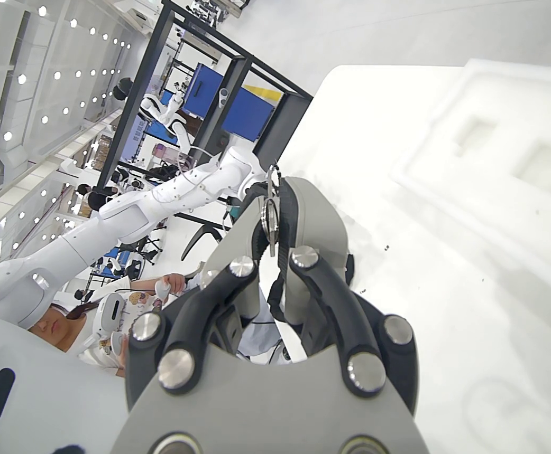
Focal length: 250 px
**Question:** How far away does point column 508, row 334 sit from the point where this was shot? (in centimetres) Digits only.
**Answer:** 26

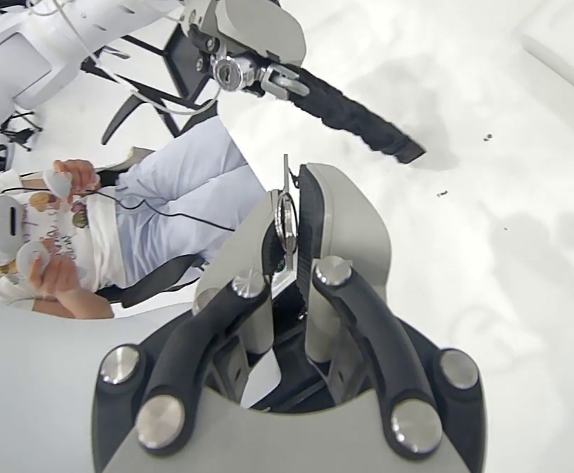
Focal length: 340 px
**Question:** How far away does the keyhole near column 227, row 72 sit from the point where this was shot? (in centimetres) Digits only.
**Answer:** 20

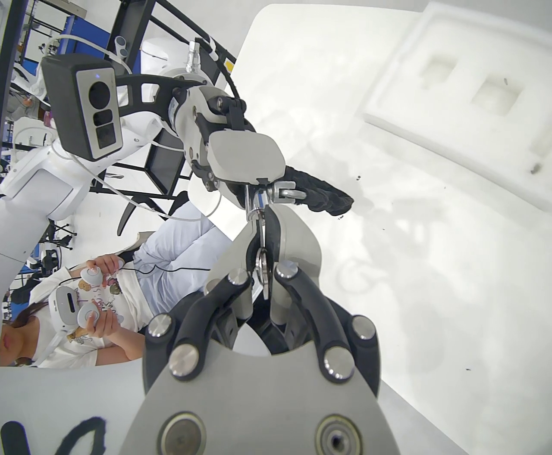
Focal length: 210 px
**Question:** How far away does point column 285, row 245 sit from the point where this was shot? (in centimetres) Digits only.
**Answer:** 9

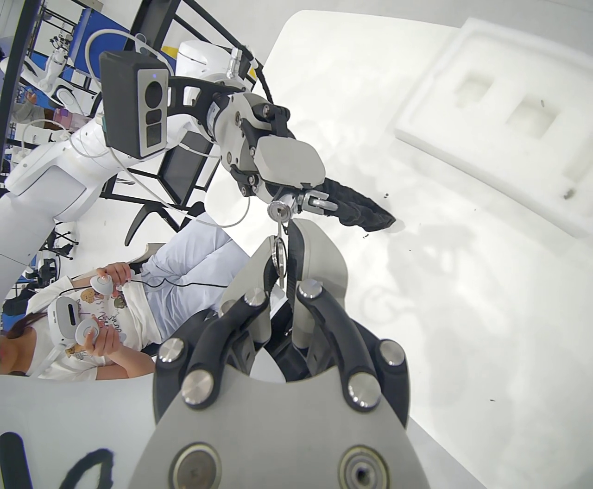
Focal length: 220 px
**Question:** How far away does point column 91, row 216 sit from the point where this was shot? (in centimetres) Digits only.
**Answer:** 296

